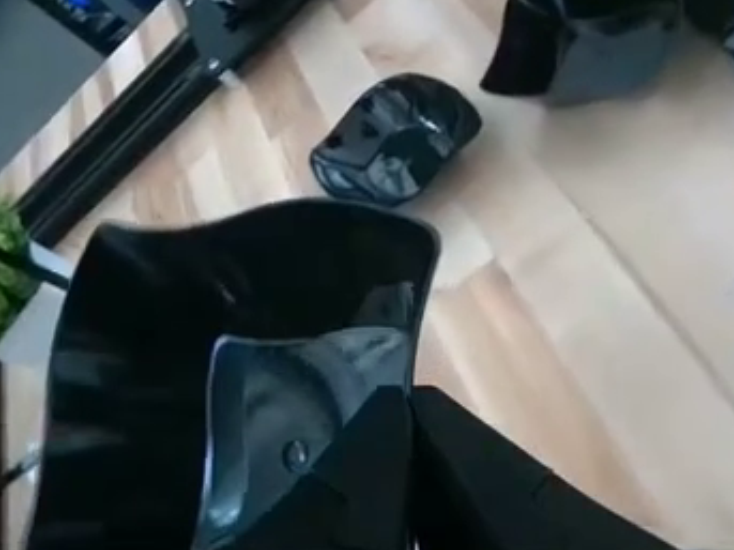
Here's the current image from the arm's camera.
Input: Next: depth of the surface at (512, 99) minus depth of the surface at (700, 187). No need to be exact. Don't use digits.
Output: Eight centimetres.
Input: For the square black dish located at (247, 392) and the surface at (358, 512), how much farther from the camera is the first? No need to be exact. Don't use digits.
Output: Eight centimetres.
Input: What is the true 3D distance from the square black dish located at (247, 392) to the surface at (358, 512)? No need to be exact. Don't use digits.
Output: Eight centimetres.
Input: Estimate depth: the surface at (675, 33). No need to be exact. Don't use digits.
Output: Thirty-three centimetres.
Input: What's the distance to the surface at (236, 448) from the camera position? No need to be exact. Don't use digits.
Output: Fourteen centimetres.
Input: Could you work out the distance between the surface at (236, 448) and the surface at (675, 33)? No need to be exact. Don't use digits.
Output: Twenty-nine centimetres.
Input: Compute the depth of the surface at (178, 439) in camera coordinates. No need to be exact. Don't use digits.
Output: Fourteen centimetres.
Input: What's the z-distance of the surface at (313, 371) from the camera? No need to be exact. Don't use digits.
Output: Fourteen centimetres.
